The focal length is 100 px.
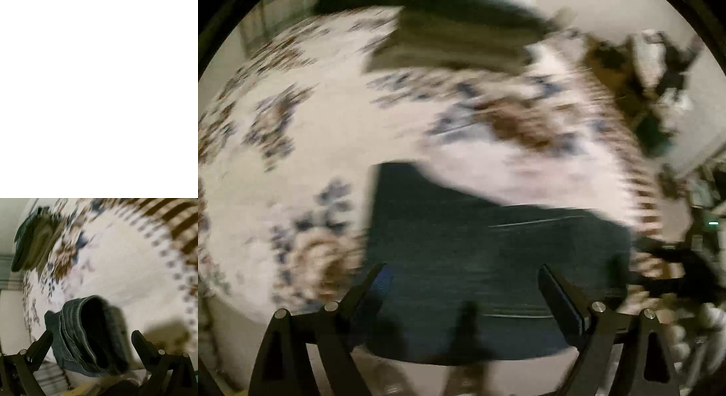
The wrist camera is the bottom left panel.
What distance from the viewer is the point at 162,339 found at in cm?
14.7

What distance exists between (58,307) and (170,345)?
0.390 m

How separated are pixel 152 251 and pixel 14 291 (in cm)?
222.3

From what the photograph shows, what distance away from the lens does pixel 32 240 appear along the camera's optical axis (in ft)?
1.216

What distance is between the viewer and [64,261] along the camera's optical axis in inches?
14.22

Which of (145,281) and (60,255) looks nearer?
(145,281)

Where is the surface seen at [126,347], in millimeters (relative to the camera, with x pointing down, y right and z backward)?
(110, 63, -190)

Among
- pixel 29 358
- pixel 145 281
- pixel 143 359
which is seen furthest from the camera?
pixel 145 281

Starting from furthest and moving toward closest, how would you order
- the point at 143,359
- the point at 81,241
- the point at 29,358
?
the point at 81,241 > the point at 143,359 > the point at 29,358

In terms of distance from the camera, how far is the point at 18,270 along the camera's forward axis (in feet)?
1.466

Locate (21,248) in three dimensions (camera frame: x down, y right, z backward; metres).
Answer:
(-0.274, -0.409, -0.358)

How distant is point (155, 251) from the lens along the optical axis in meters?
0.160

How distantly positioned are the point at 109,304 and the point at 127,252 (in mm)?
128

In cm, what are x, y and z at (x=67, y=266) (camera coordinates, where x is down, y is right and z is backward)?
(-11.7, -11.7, -34.2)

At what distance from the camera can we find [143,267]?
182mm

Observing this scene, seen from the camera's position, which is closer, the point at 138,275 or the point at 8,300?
the point at 138,275

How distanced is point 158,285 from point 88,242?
0.776ft

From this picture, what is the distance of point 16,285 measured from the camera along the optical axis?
1514 millimetres

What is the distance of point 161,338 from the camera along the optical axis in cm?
14.9

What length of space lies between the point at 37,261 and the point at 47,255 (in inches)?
3.13

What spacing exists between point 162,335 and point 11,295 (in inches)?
87.58

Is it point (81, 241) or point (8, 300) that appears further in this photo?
point (8, 300)

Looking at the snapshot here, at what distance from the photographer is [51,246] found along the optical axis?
1.493 ft
